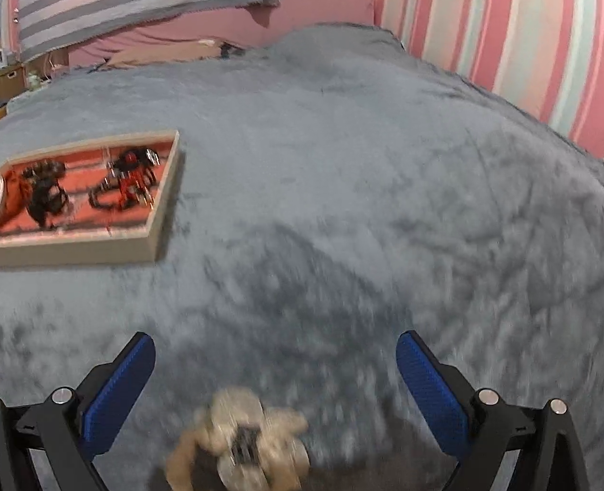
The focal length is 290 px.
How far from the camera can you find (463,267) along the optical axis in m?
0.244

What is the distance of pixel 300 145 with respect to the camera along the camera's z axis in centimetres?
44.5

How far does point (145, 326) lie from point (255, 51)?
5.560 feet

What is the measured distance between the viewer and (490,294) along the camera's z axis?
222 mm

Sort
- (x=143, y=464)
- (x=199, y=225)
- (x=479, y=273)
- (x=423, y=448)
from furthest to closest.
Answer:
(x=199, y=225) → (x=479, y=273) → (x=423, y=448) → (x=143, y=464)

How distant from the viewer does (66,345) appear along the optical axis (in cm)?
15.6

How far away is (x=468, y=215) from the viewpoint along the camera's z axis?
28.0 cm

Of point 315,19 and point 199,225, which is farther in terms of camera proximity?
point 315,19

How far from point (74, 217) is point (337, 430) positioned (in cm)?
32.8

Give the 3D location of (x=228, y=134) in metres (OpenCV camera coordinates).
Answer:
(-0.120, -0.188, 0.464)

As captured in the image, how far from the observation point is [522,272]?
225 millimetres

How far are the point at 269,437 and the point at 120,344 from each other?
121mm

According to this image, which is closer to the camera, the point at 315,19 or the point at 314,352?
the point at 314,352

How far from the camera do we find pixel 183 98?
63.6 centimetres

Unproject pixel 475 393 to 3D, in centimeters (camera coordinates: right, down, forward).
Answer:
(5.3, 4.3, 6.9)

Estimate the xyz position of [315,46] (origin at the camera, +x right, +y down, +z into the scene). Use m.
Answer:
(0.085, -0.915, 1.132)

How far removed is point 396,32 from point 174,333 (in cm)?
190.3

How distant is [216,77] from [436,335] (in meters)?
0.993

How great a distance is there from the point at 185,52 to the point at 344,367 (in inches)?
67.44

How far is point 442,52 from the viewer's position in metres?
1.053

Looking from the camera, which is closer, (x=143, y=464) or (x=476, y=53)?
(x=143, y=464)

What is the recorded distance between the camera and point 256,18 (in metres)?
1.388

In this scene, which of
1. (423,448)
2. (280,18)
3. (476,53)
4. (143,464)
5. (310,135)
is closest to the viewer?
(143,464)
